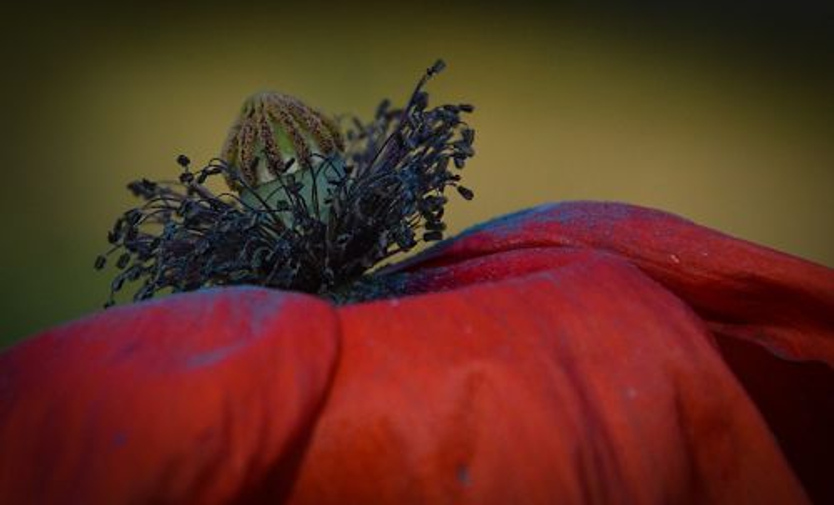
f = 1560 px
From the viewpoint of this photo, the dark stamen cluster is 10.2 centimeters away.
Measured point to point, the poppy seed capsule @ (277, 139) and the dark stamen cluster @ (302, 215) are 0.6 centimeters apart.
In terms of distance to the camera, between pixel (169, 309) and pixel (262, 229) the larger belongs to pixel (262, 229).
